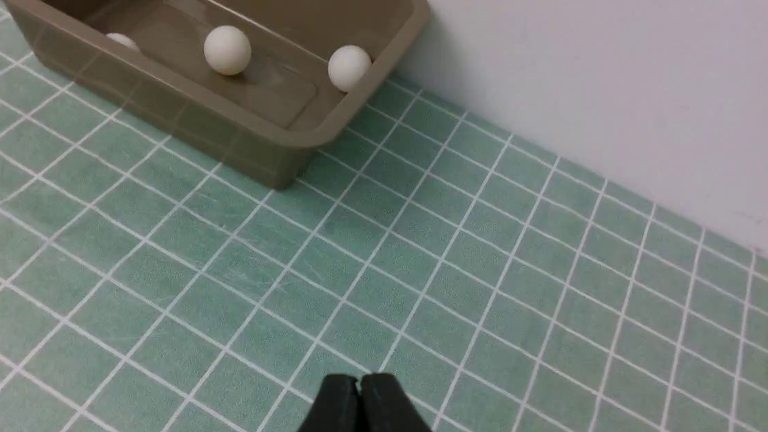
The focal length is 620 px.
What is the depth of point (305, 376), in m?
0.42
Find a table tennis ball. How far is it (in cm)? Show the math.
Position in the image: (227, 45)
Endpoints: (204, 50), (251, 50)
Span in the image = 251 - 204 = 47 px
Actual span ~ 4.0 cm
Distance from the camera = focal length * actual span / span in the image = 620 * 4.0 / 47 = 52.8 cm
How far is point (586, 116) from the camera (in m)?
0.56
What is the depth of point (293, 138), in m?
0.42
